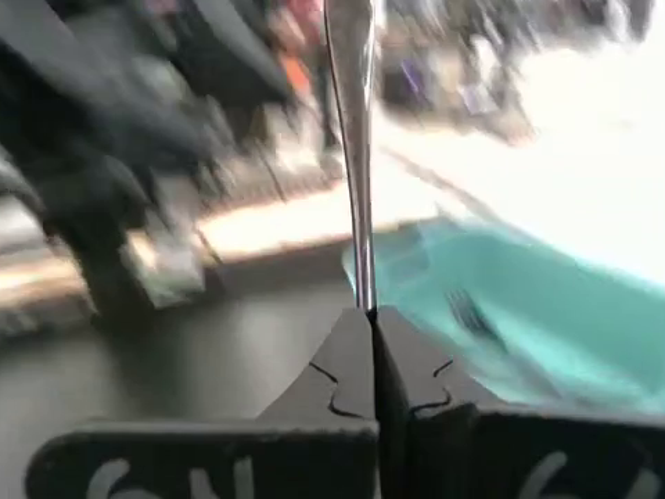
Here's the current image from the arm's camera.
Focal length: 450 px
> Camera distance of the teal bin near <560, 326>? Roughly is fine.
0.35 metres
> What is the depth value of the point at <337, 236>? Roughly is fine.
0.52 metres
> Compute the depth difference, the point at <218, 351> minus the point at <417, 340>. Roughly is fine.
0.29 metres
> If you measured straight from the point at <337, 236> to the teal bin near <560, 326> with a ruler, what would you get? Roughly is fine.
0.25 metres
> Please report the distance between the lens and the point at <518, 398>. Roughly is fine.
0.31 metres
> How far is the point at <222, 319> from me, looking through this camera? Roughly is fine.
0.42 metres
